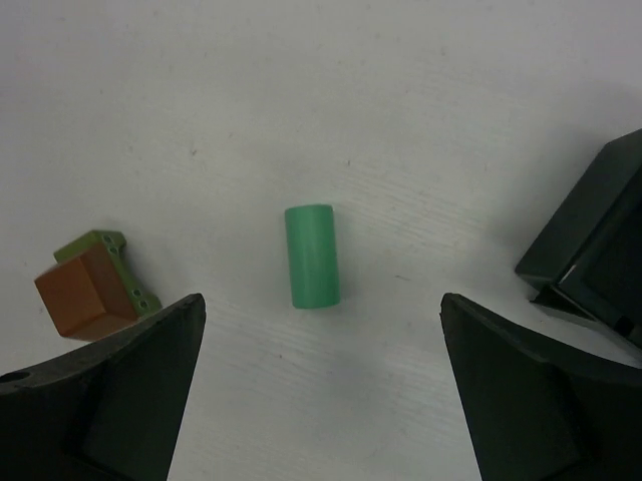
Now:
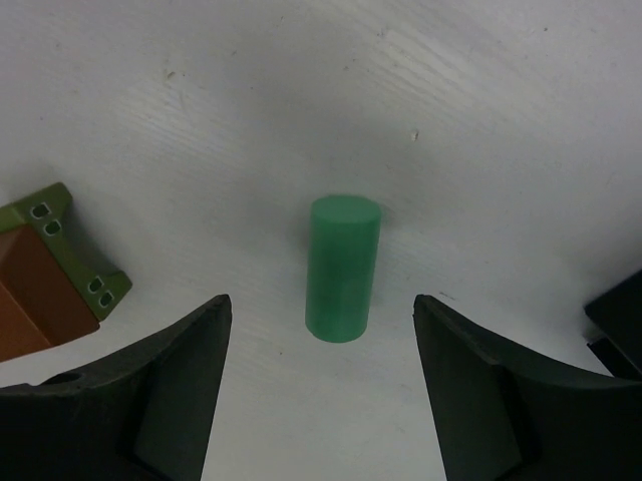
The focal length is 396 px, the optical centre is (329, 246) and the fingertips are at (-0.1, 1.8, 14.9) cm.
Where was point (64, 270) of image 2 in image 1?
[118, 275]
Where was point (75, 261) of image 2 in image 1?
[125, 273]
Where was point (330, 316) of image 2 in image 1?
[303, 284]
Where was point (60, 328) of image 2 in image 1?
[114, 309]
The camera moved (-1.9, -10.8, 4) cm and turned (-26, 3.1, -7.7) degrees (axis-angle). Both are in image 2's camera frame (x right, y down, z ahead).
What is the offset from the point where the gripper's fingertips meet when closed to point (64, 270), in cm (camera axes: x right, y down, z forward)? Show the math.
Match in image 1: (118, 275)
Lens distortion: small
With the camera's turn undone = (118, 275) rotated by (26, -3.1, 7.7) degrees = (79, 50)
Shift in y = 50 − 270 = -220 px
Pixels from centre = 50 − 246 = -196 px
Depth = (focal length × move down − pixels from centre × move ahead) / shift = (396 × (-10.8) − (-196) × 4) / (-220) = (-4276.8 − (-784)) / (-220) = -3492.8 / (-220) = 15.9 cm
Right of the camera ≈ -10.8 cm
Down from the camera ≈ 0.9 cm
From the fingertips = (right, down, depth) − fingertips = (-10.8, 0.9, 15.9) − (-0.1, 1.8, 14.9) = (-10.7, -0.9, 1.0) cm
Between the fingers? no
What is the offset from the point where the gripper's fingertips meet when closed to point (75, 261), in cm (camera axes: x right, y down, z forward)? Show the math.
Match in image 1: (125, 273)
Lens distortion: small
With the camera's turn undone = (125, 273) rotated by (26, -3.1, 7.7) degrees = (87, 49)
Shift in y = 49 − 261 = -212 px
Pixels from centre = 49 − 246 = -197 px
Depth = (focal length × move down − pixels from centre × move ahead) / shift = (396 × (-10.8) − (-197) × 4) / (-212) = (-4276.8 − (-788)) / (-212) = -3488.8 / (-212) = 16.5 cm
Right of the camera = (x − centre x) × depth / focal length = (75 − 329) × 16.5 / 396 = -10.6 cm
Down from the camera = (y − centre y) × depth / focal length = (261 − 246) × 16.5 / 396 = 0.6 cm
From the fingertips = (right, down, depth) − fingertips = (-10.6, 0.6, 16.5) − (-0.1, 1.8, 14.9) = (-10.5, -1.2, 1.6) cm
Between the fingers? no
